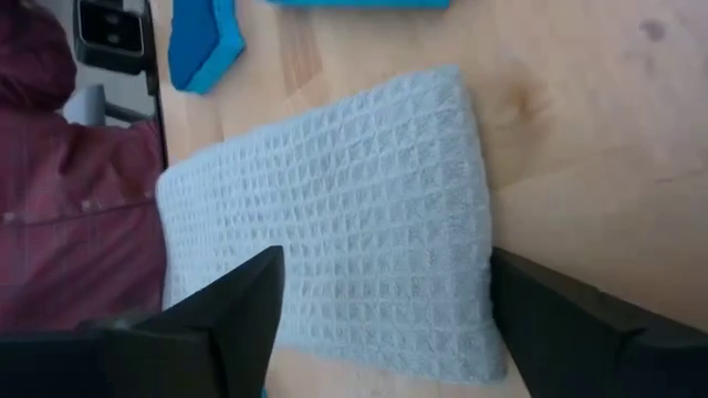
alignment offset from the tool axis to the blue sponge near column 207, row 44: left: 9.5 centimeters; up: 6.8 centimeters
the blue sponge near column 207, row 44 approach depth from the gripper tips: 12.4 centimeters
